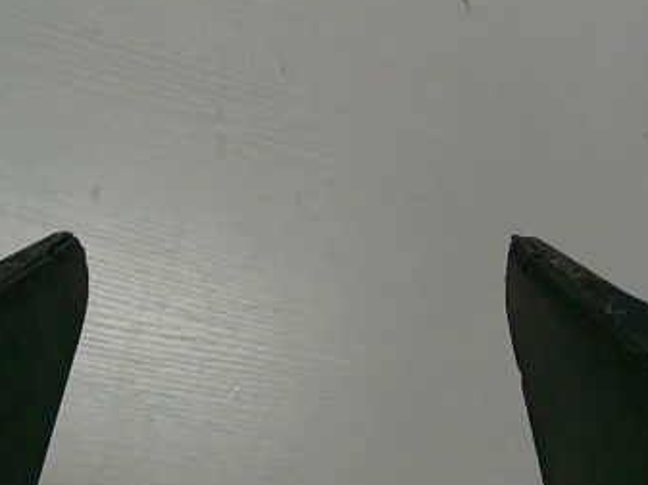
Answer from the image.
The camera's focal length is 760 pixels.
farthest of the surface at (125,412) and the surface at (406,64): The surface at (406,64).
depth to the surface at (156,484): 31.7 centimetres.
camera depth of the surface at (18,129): 32.9 centimetres.
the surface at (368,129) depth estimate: 40.5 centimetres.
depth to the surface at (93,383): 31.6 centimetres.
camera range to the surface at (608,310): 10.3 centimetres.
